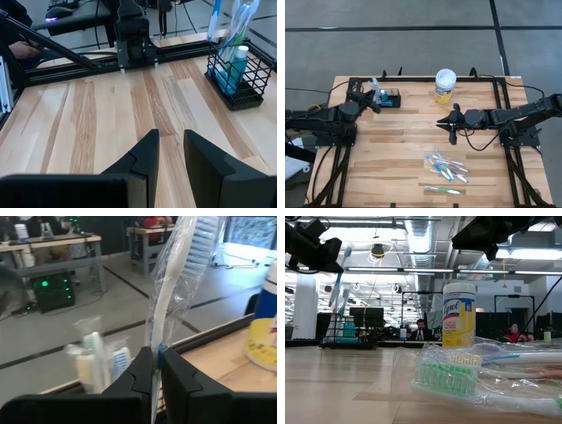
Of the spot at x=196, y=170 and the spot at x=97, y=93, the one nearer the lens is the spot at x=196, y=170.
The depth of the spot at x=234, y=118 is 38.9 cm.
The scene depth at the spot at x=203, y=197 is 7.0 cm.
The depth gap between the spot at x=195, y=149 and the farther spot at x=270, y=174 is 21.2 cm.
From the lens, the spot at x=202, y=81 is about 50.1 cm away.
As the crow flies, the spot at x=202, y=81 to the spot at x=97, y=93 is 29.3 cm.
